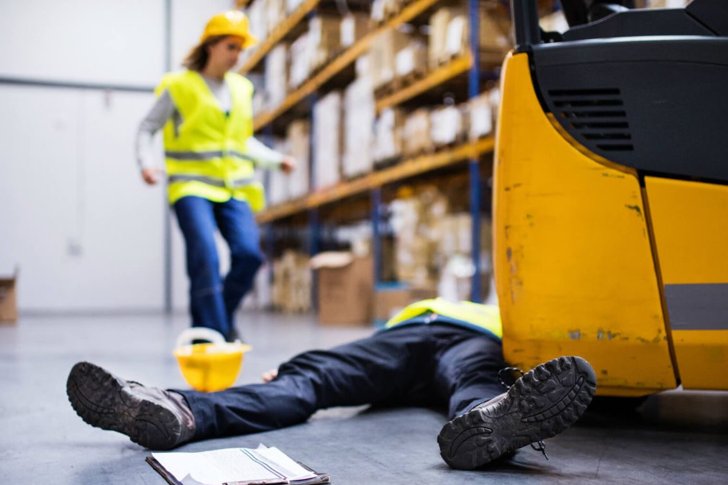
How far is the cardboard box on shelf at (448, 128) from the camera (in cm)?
590.2
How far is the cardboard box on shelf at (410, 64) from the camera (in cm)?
643.0
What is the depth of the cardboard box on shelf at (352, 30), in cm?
780.1
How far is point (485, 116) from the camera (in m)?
5.41
